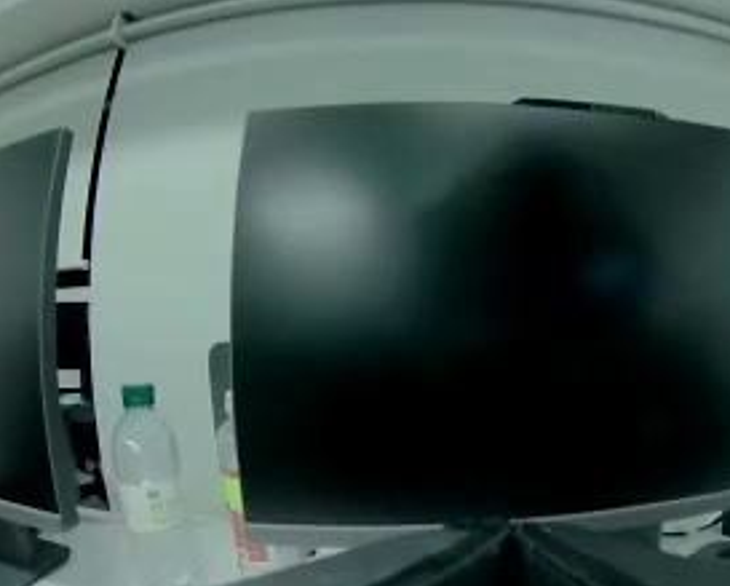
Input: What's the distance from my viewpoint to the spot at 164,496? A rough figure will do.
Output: 36 cm
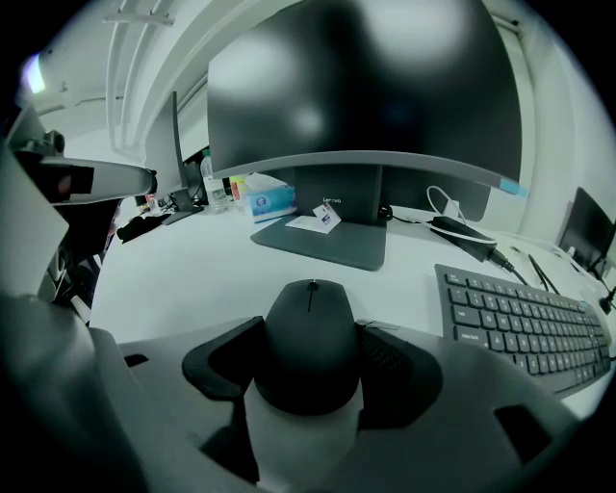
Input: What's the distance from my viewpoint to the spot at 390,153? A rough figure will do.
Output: 13 cm
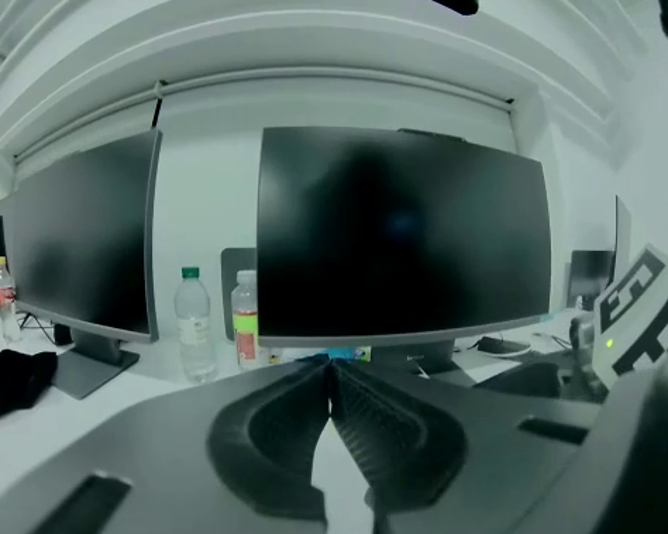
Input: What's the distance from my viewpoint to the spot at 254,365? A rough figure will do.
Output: 37 cm
